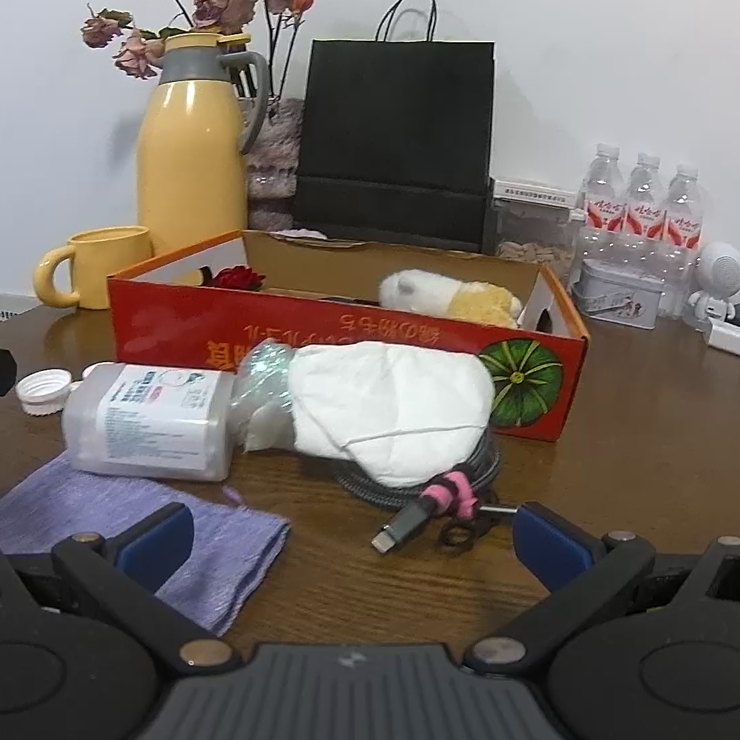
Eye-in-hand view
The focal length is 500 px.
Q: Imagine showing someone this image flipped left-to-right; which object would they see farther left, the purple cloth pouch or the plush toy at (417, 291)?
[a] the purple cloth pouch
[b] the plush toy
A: [b] the plush toy
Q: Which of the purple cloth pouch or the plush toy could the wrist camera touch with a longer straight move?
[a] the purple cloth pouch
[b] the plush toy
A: [b] the plush toy
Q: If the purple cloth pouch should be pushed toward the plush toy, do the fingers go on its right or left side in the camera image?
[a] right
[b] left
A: [b] left
